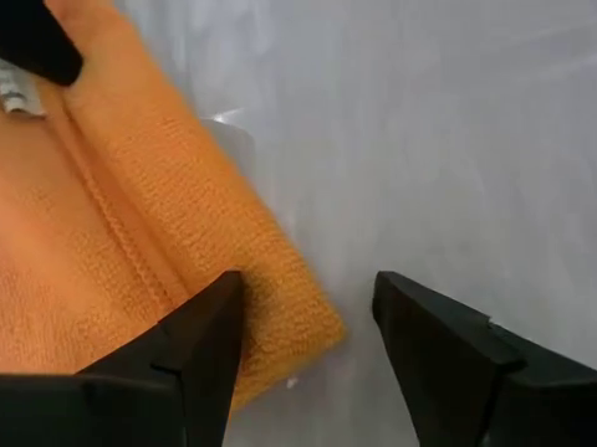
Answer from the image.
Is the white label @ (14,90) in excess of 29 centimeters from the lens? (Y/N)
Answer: N
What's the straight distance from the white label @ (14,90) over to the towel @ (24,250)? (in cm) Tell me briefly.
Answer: Best guess: 4.9 centimeters.
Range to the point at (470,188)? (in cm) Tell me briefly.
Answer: That's 11.3 centimeters.
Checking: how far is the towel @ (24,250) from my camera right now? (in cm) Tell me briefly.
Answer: Roughly 11.7 centimeters.
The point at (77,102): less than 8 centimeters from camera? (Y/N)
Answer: N
